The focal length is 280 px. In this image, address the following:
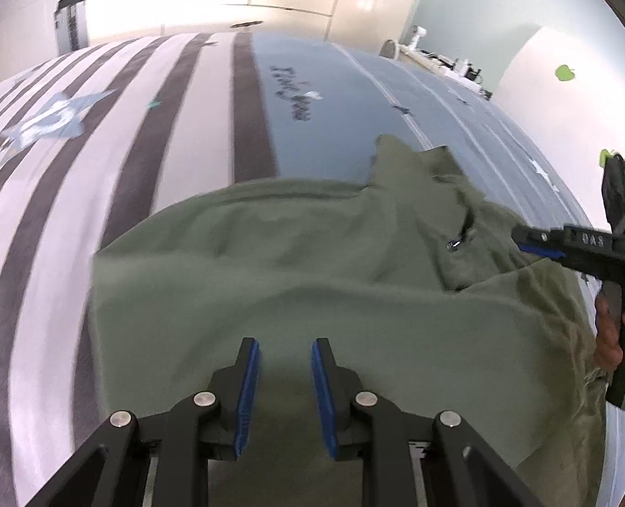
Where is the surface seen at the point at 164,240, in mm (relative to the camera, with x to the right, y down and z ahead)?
(-90, -10, 154)

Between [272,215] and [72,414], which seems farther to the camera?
[272,215]

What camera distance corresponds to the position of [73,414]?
0.284 ft

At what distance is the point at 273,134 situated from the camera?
0.260 meters

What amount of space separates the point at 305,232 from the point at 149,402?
5.44 inches

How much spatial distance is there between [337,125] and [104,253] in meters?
0.274

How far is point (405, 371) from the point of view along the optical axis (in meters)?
0.142

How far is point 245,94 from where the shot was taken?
0.299 m

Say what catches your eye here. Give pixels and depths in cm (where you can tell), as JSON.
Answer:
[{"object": "bedspread", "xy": [201, 111], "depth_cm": 25.7}, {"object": "olive green polo shirt", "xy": [292, 283]}]

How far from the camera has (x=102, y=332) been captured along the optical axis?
112 millimetres

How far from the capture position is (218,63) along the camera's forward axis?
353mm

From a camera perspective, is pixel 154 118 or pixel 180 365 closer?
pixel 180 365

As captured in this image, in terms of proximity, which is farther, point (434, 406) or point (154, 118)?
point (154, 118)

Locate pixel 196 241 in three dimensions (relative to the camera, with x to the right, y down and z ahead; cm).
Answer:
(-7.0, -0.8, 16.0)

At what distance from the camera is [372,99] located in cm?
39.2

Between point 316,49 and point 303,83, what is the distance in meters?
0.272

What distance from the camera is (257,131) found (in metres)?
0.256

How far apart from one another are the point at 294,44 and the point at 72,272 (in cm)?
63.4
